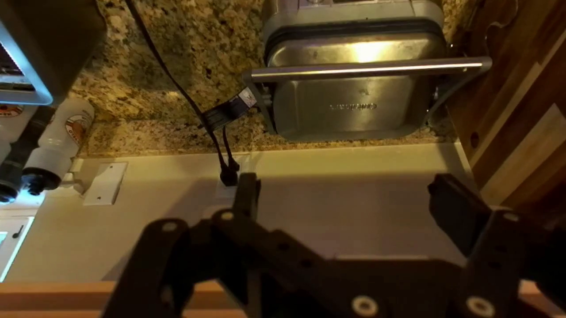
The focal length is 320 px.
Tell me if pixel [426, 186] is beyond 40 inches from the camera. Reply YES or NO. NO
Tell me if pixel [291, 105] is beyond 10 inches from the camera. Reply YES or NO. YES
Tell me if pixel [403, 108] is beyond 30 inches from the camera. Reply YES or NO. NO
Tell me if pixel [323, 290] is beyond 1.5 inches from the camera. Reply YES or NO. YES
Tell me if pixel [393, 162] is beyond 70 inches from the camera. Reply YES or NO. NO
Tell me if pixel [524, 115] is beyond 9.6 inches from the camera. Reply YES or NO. YES
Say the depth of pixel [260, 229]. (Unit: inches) ~4.1 inches
